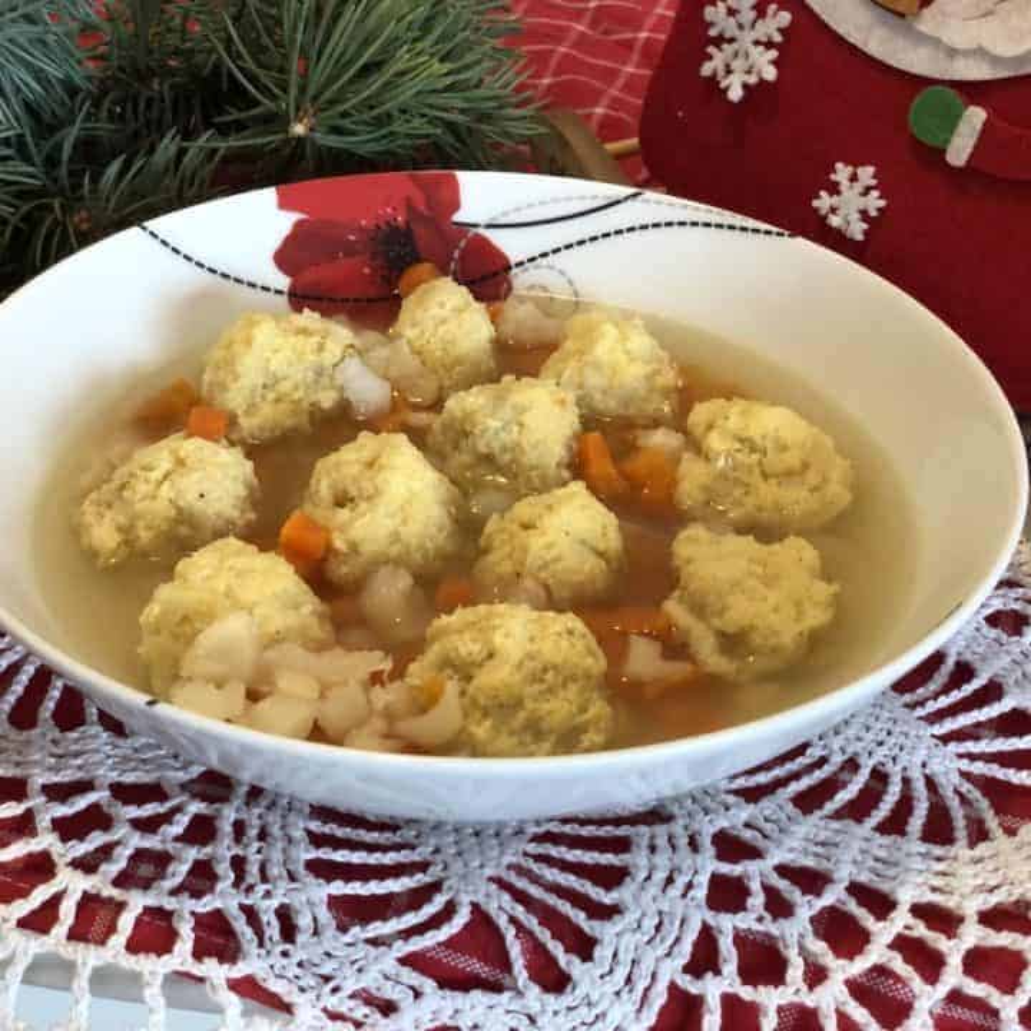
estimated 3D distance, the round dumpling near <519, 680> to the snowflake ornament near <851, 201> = 20 cm.
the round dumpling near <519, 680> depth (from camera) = 39 cm.
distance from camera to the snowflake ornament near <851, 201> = 52 cm.
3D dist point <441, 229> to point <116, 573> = 14 cm.
